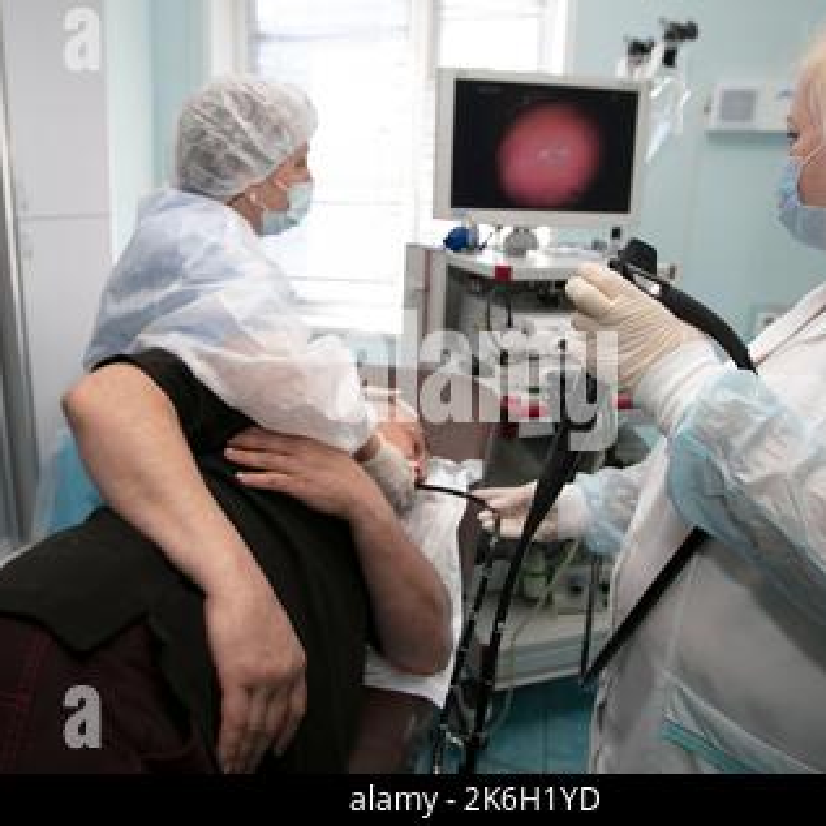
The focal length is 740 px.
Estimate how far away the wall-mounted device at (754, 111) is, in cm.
274.2
